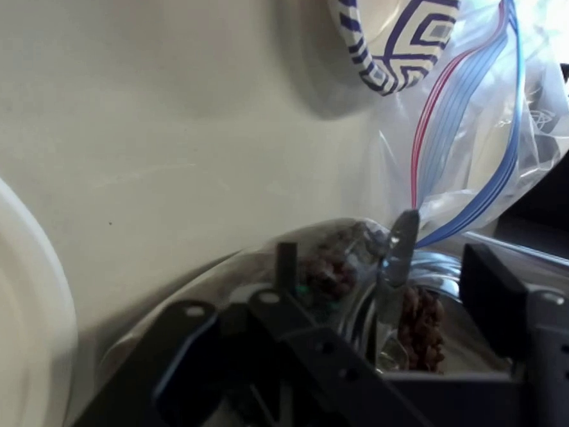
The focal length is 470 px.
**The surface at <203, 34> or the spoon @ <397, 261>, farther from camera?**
surface at <203, 34>

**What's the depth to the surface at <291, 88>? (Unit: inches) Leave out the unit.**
10.8

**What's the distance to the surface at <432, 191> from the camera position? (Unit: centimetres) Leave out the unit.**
33.1

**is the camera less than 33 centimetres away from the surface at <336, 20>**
yep

